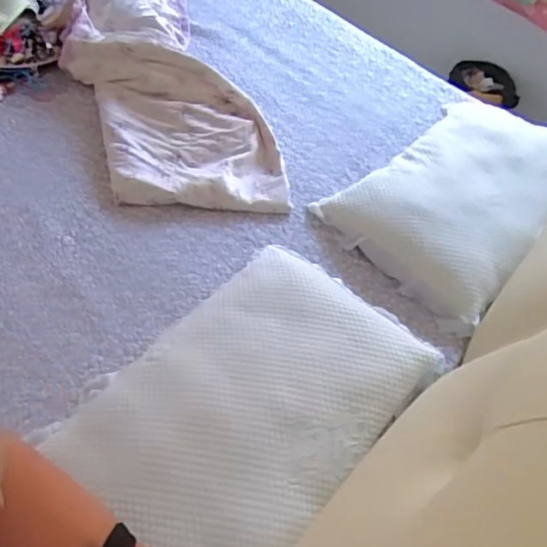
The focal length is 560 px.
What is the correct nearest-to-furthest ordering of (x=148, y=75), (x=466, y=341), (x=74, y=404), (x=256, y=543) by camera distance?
(x=256, y=543)
(x=74, y=404)
(x=466, y=341)
(x=148, y=75)

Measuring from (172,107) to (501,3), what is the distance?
1.353 m

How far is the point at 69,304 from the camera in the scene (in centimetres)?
112.3

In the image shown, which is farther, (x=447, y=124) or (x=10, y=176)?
(x=447, y=124)

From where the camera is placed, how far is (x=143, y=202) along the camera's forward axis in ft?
4.218

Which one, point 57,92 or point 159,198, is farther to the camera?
point 57,92

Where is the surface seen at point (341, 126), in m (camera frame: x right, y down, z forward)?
(0.185, -0.413, 1.575)

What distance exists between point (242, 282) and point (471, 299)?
48.6cm

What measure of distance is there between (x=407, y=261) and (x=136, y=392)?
65.9cm

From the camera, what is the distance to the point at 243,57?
64.25 inches

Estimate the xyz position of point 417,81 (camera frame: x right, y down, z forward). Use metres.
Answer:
(0.430, -0.584, 1.717)

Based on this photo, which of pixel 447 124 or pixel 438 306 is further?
pixel 447 124

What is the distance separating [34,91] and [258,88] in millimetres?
618

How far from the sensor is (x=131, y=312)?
3.793ft

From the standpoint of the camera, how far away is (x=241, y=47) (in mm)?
1641

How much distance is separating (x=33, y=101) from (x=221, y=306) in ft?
2.619

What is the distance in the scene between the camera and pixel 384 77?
1709mm

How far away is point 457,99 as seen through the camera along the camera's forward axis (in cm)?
170.2

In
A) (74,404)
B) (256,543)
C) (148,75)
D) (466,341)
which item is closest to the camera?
(256,543)

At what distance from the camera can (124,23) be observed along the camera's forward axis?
4.841 ft

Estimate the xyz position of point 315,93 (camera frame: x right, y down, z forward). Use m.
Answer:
(0.119, -0.528, 1.628)

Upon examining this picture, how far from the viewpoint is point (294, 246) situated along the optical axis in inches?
51.94

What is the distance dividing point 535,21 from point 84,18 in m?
1.539
